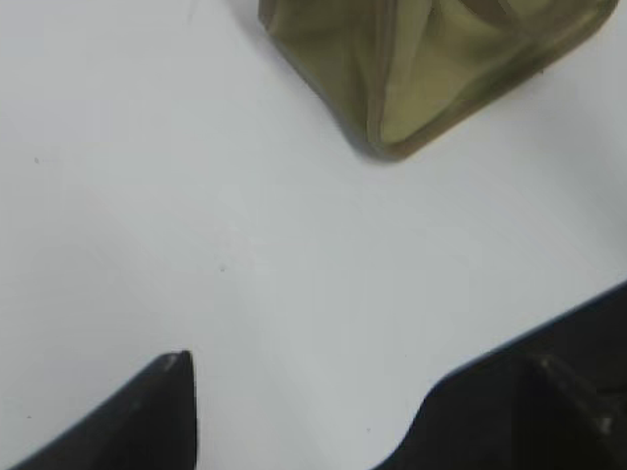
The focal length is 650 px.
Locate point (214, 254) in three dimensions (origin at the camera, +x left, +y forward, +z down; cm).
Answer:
(5.6, 37.4, 1.1)

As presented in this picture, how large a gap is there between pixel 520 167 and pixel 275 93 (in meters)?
0.163

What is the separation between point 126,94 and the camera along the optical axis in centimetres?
42.5

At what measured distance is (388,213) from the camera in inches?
15.19

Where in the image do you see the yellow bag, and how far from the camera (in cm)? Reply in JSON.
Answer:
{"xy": [448, 23], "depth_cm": 35.1}

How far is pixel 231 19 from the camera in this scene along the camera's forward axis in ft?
1.492

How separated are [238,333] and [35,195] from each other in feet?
0.488

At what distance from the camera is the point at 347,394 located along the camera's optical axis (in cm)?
33.9

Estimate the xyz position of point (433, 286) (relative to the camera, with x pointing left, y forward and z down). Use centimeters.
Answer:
(-6.8, 36.5, 2.9)

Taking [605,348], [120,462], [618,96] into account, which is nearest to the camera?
[120,462]

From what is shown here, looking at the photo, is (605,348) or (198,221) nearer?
(198,221)

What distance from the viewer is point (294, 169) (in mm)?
399

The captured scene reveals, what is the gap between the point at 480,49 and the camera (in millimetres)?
379

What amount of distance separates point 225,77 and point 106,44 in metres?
0.084

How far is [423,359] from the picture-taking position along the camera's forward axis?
0.347 metres

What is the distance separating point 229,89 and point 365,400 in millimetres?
217

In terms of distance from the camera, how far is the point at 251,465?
32.4 centimetres

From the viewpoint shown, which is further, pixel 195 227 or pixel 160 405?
pixel 195 227

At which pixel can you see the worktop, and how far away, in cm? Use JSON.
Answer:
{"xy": [117, 195], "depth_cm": 39.1}
